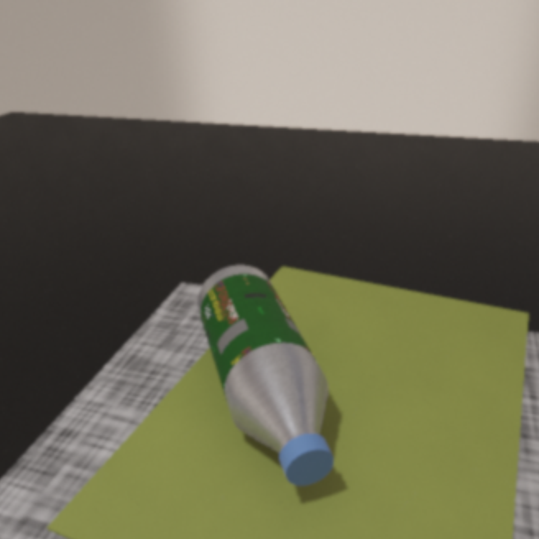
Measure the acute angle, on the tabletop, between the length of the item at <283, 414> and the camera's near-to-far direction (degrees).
~15 degrees
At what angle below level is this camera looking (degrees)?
~29 degrees
